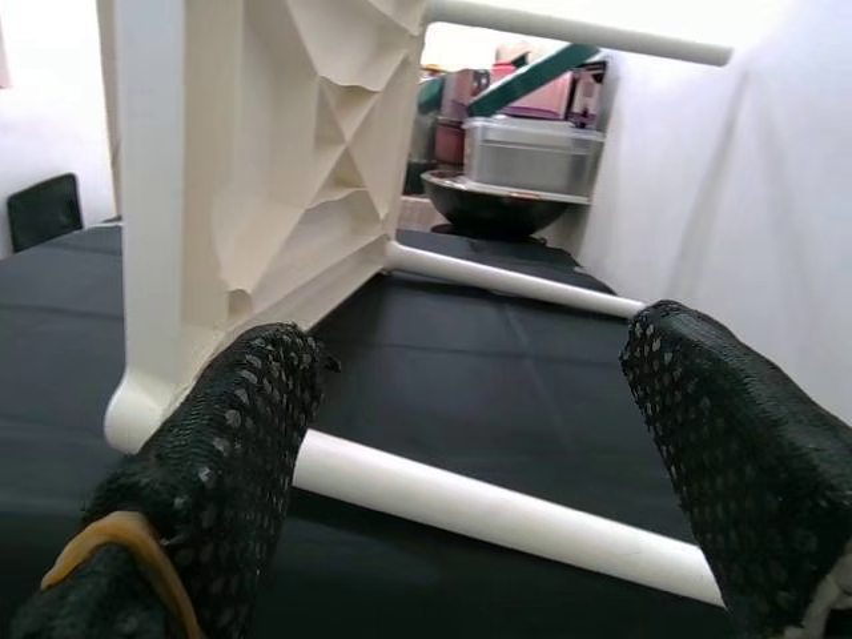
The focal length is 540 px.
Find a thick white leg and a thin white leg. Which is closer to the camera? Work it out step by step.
Thick white leg: at (338, 469), depth ≈ 29.9 cm
Thin white leg: at (404, 258), depth ≈ 78.3 cm
Comparison: 29.9 < 78.3
Closer: thick white leg
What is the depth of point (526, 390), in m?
0.51
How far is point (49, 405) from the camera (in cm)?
36.1
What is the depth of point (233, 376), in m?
0.07
